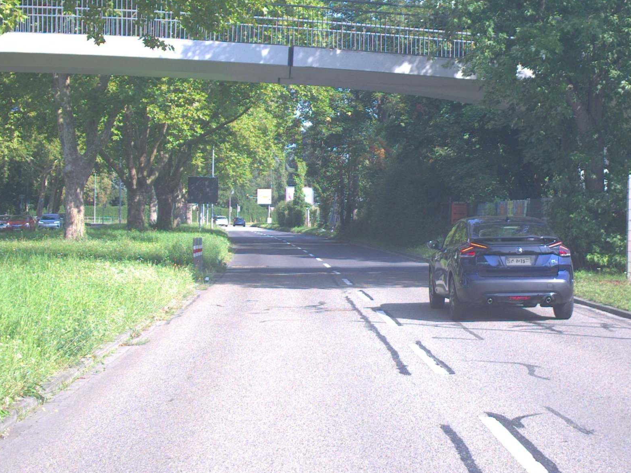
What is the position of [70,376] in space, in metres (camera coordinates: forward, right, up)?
(12.63, -2.24, -1.27)

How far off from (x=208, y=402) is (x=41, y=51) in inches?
932

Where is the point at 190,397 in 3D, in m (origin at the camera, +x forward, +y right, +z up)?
(11.81, -1.07, -1.37)

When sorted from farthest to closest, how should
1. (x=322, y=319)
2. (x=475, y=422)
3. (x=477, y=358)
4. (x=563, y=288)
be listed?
(x=322, y=319) > (x=563, y=288) > (x=477, y=358) > (x=475, y=422)

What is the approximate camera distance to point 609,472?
8.28 m

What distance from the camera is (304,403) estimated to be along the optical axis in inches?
449

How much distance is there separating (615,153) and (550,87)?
84.6 inches

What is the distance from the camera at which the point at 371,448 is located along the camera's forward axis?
9.25 meters

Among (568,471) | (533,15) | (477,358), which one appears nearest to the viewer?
(568,471)

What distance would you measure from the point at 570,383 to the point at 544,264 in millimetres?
6550

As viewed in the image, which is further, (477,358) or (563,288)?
(563,288)

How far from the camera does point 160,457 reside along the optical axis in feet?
29.4

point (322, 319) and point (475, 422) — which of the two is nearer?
point (475, 422)

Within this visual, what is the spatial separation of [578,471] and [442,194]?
47.3 m

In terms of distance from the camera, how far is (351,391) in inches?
480

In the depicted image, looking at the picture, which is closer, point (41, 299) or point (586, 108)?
point (41, 299)

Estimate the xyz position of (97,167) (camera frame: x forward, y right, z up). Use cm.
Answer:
(4829, -764, 239)

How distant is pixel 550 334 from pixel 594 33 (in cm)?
958

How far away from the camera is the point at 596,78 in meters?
30.0

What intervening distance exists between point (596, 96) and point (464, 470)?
22.7 meters

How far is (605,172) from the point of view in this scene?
29.4 meters

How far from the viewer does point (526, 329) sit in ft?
60.9

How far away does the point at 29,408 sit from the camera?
35.3 feet
